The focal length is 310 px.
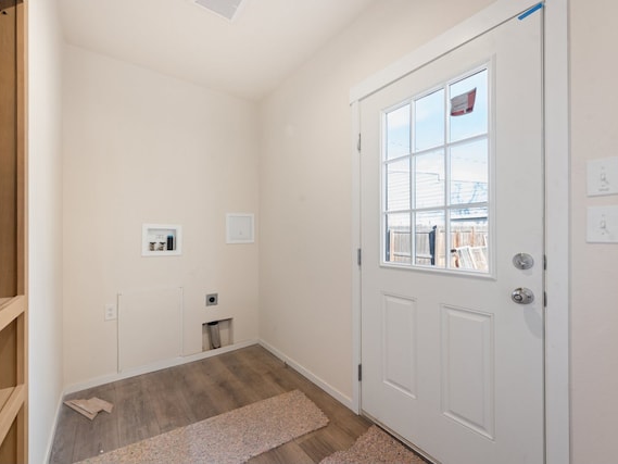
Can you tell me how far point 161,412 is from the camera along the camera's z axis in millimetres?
1953

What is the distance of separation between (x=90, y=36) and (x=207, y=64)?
0.80 meters

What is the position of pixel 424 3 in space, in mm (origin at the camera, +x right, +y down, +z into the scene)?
(587, -1167, 1595)

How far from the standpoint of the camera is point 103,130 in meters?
2.32

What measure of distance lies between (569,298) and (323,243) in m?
1.41

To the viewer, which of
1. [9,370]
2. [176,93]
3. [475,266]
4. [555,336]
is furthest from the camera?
[176,93]

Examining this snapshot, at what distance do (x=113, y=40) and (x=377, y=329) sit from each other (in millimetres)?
2687

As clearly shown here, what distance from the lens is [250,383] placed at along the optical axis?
92.2 inches

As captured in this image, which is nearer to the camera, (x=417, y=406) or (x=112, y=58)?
(x=417, y=406)

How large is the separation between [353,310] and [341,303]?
133 millimetres

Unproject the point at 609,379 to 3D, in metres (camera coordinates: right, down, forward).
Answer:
(1.00, 0.49, 1.06)

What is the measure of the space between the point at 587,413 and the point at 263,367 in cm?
209

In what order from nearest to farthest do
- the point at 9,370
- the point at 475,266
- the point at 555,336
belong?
1. the point at 9,370
2. the point at 555,336
3. the point at 475,266

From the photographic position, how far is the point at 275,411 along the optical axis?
77.5 inches

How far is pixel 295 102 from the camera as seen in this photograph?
257 centimetres

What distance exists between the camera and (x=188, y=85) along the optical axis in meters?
2.74

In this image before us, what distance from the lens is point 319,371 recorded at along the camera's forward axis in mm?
2311

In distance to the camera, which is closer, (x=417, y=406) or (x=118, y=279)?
(x=417, y=406)

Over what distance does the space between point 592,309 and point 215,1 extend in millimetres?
2351

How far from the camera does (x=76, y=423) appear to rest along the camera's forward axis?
1.81 meters

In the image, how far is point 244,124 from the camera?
10.1 feet

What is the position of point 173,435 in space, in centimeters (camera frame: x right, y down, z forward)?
(-78, 117, 173)

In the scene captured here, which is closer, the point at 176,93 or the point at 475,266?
the point at 475,266
